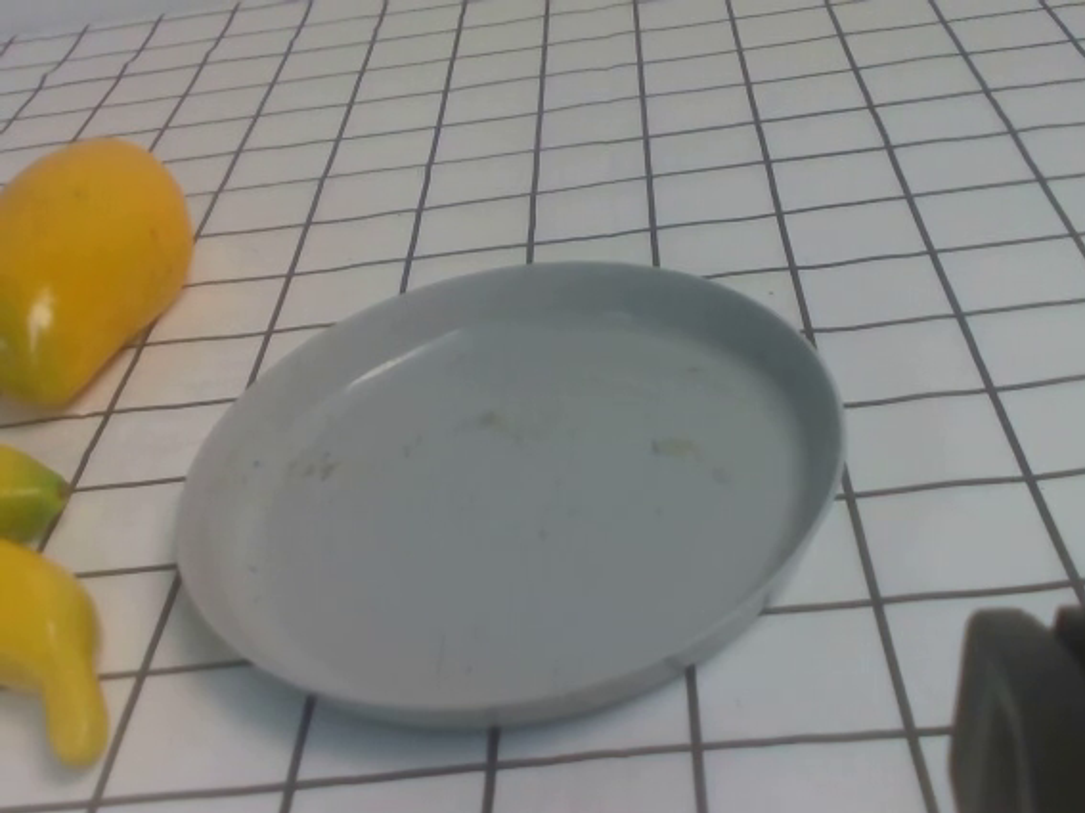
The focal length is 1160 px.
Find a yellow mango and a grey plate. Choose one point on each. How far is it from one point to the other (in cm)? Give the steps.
Yellow mango: pixel (87, 266), depth ≈ 43.0 cm
Grey plate: pixel (515, 479), depth ≈ 36.9 cm
Difference in the image plane ≈ 18.0 cm
Depth difference = 43.0 - 36.9 = 6.1 cm
Distance = sqrt(difference in the image plane^2 + depth difference^2) = sqrt(18.0^2 + 6.1^2) = 19.0 cm
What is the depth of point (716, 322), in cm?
40.6
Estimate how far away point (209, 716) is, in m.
0.319
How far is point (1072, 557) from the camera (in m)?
0.323
